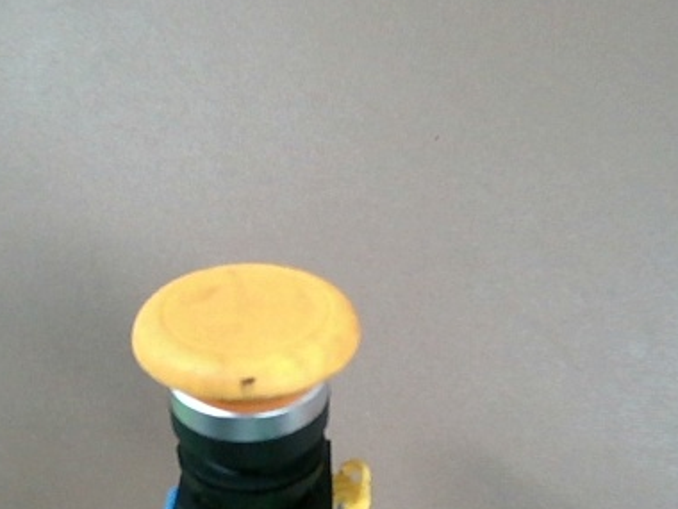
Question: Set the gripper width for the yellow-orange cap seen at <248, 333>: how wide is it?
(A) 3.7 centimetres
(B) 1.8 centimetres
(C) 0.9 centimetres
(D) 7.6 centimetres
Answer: (A) 3.7 centimetres

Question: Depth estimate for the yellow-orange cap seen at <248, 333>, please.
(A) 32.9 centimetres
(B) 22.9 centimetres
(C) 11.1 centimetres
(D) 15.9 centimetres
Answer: (C) 11.1 centimetres

